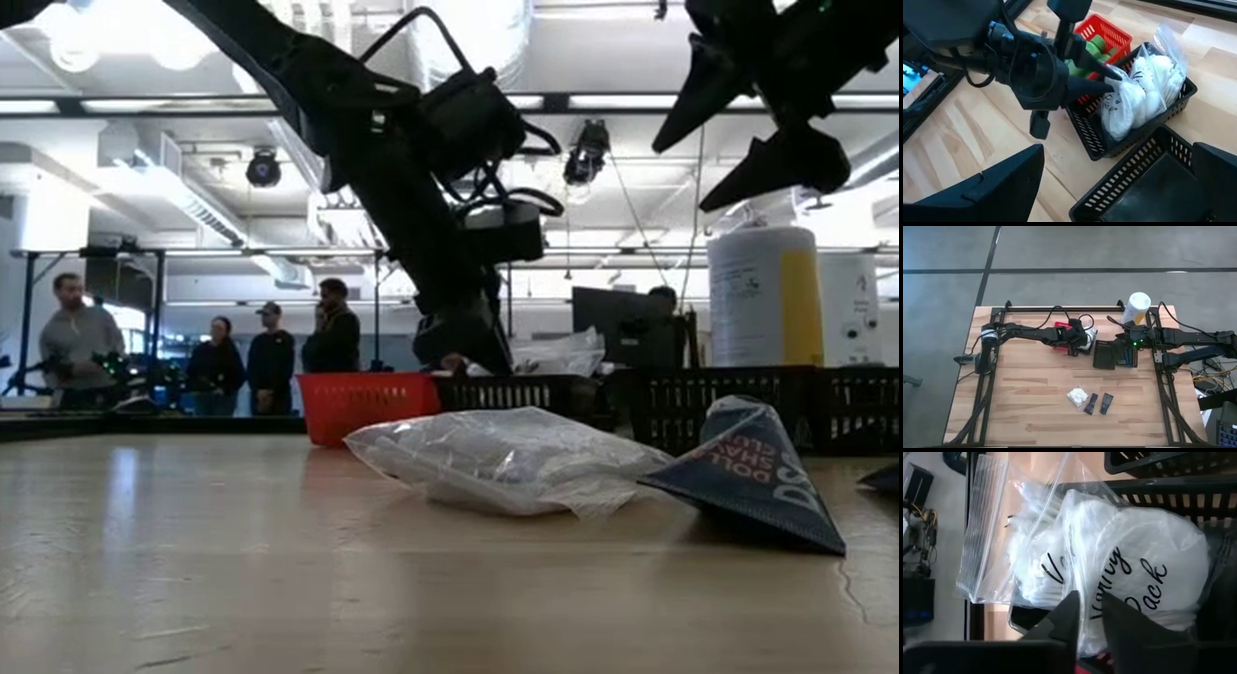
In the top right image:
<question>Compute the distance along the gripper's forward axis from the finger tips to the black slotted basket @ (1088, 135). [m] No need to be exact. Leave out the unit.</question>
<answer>0.19</answer>
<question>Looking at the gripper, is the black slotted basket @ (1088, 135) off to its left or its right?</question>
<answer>left</answer>
